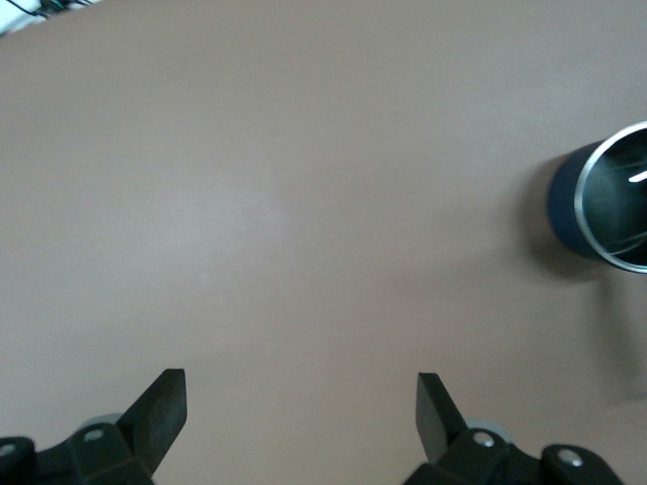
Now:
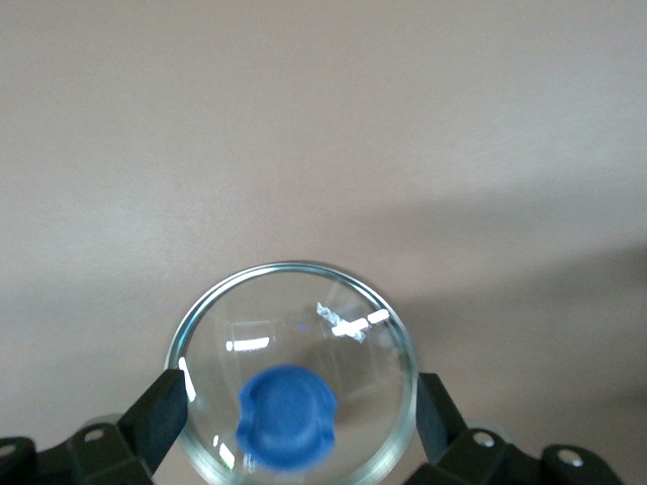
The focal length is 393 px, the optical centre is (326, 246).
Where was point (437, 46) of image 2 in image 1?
[391, 91]
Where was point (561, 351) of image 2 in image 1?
[471, 235]
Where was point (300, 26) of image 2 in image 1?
[324, 90]
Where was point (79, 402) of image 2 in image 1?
[237, 284]
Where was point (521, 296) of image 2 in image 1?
[447, 209]
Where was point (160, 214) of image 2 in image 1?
[266, 189]
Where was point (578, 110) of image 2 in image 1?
[466, 113]
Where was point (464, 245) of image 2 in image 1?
[415, 187]
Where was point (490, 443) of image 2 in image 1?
on the gripper
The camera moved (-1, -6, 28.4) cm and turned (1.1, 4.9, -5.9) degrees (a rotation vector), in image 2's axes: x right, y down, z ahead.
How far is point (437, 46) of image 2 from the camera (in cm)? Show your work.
Same point in image 1: (391, 91)
Lens distortion: small
With the camera's turn undone = (391, 91) rotated by (-1.1, -4.9, 5.9) degrees = (371, 107)
Disparity in x = 371 - 437 = -66 px
Pixels from centre = 371 - 326 = 45 px
Depth = (focal length · move right - pixels from centre · move ahead) / disparity = (393 · (-1) - 45 · 28.4) / (-66) = (-393 - 1278) / (-66) = -1671 / (-66) = 25.3 cm
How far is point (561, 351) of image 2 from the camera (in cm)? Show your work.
Same point in image 1: (471, 235)
Lens distortion: small
With the camera's turn undone = (471, 235) rotated by (-1.1, -4.9, 5.9) degrees = (434, 256)
Disparity in x = 434 - 561 = -127 px
Pixels from centre = 434 - 326 = 108 px
Depth = (focal length · move right - pixels from centre · move ahead) / disparity = (393 · (-1) - 108 · 28.4) / (-127) = (-393 - 3067.2) / (-127) = -3460.2 / (-127) = 27.2 cm
